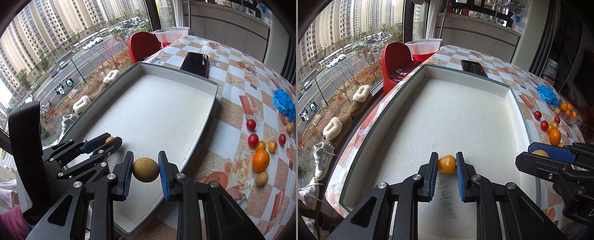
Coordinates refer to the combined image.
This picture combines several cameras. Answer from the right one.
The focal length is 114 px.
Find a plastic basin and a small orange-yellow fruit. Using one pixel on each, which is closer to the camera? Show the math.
Plastic basin: at (424, 46), depth ≈ 83.1 cm
Small orange-yellow fruit: at (447, 164), depth ≈ 11.1 cm
Comparison: 11.1 < 83.1
Closer: small orange-yellow fruit
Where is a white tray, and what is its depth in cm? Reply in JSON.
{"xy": [464, 77], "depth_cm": 24.3}
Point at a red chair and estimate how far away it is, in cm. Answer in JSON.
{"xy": [396, 61], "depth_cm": 71.6}
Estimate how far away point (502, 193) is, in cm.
6.4
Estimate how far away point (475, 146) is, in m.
0.155
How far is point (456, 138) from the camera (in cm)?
16.0
